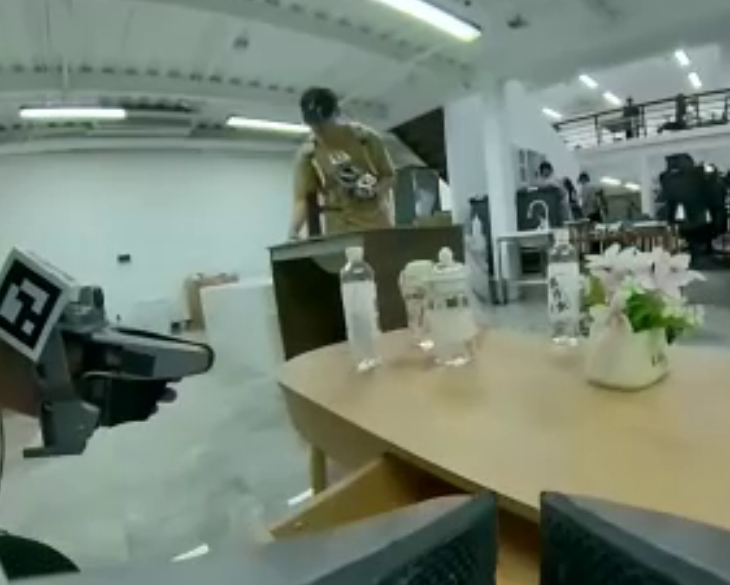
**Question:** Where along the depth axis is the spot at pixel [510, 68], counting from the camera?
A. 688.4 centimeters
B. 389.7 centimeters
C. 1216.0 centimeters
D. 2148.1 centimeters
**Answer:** B. 389.7 centimeters

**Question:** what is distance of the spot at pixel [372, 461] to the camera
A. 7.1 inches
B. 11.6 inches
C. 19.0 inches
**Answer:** C. 19.0 inches

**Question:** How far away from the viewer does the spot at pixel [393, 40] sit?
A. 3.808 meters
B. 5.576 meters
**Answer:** A. 3.808 meters

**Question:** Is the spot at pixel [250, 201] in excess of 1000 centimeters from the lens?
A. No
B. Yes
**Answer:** A. No

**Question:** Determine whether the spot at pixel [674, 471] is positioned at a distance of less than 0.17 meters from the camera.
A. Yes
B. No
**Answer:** B. No

